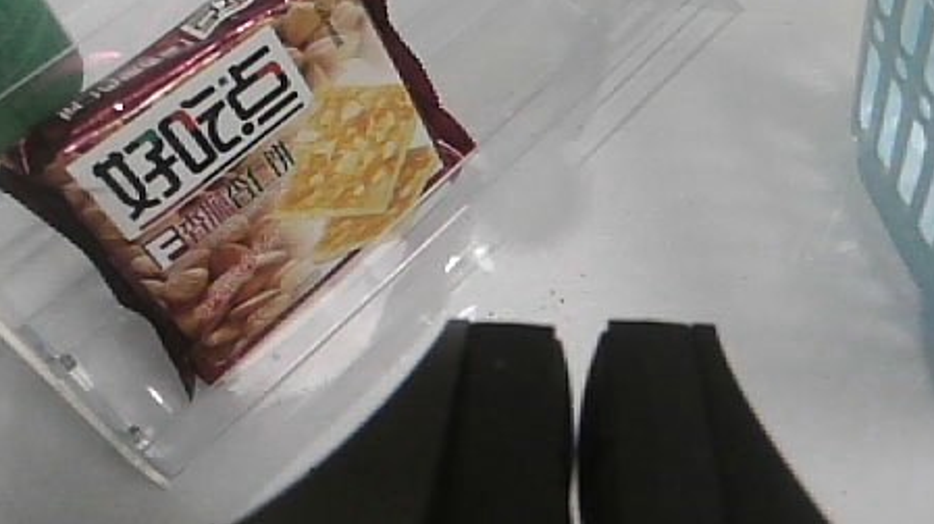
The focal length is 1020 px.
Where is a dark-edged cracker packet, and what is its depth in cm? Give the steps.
Position in the image: (231, 165)
Endpoints: (104, 273), (390, 25)
Span in the image = sqrt((390 - 104)^2 + (273 - 25)^2) = 379 px
Real span: about 13.5 cm
Depth = focal length * real span / span in the image = 1020 * 13.5 / 379 = 36.3 cm
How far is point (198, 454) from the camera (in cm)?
39.2
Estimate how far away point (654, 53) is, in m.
0.501
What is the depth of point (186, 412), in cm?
40.0
